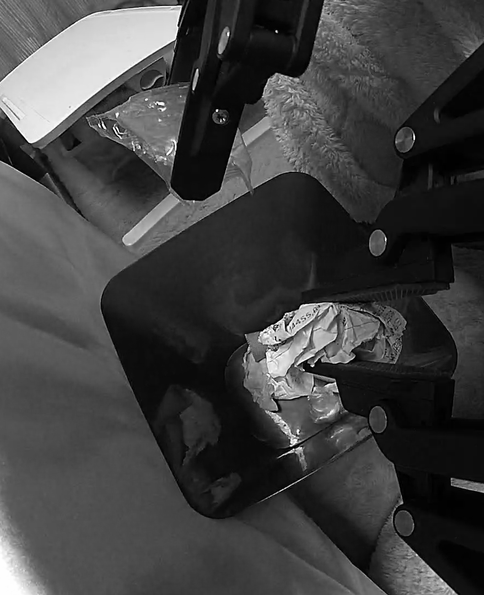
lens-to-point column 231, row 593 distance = 96 mm.
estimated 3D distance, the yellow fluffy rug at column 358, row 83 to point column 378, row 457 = 393 mm.
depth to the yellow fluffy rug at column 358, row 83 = 211 mm.
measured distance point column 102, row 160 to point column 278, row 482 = 635 mm.
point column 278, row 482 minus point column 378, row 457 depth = -183 mm.
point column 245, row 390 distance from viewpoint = 404 mm.
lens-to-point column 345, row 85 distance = 222 mm.
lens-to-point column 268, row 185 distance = 257 mm.
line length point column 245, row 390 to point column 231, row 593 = 309 mm.
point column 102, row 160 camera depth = 590 mm.
